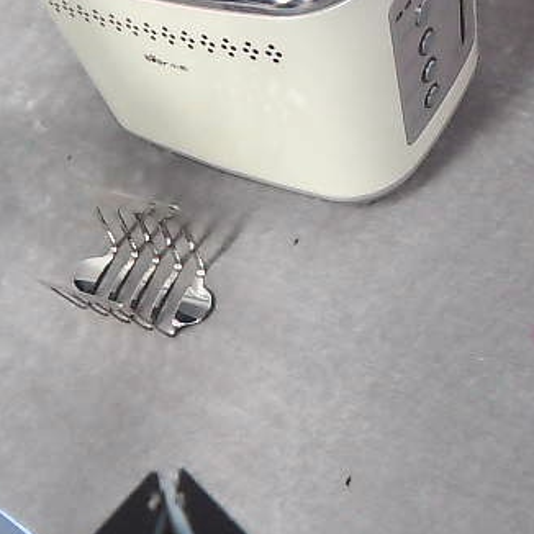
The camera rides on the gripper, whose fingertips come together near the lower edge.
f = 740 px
Operator: How far laterally do the gripper fingers have to travel to be aligned with the toaster at <313, 76>? (Unit: cm) Roughly is fine.
Robot: My estimate is 7 centimetres to the right.
Operator: Depth to the toaster at <313, 76>, please. (Unit: cm) Roughly is fine.
Robot: It's about 37 centimetres away.
Operator: What's the forward offset of the button at <423, 5> from the fingertips along the tool axis? (Unit: cm) Roughly is fine.
Robot: 30 centimetres or so.
Operator: sideways offset the button at <423, 5> vs gripper
(Unit: cm) Roughly is fine.
Robot: 13 centimetres to the right.
Operator: Hand frame: the button at <423, 5>'s up/down offset from the tool axis? (Unit: cm) Roughly is fine.
Robot: Just 10 centimetres up.
Operator: Teleop question: on the wrist feed, do I drive up or down to aim at the toaster at <313, 76>?
Robot: Looks like up.
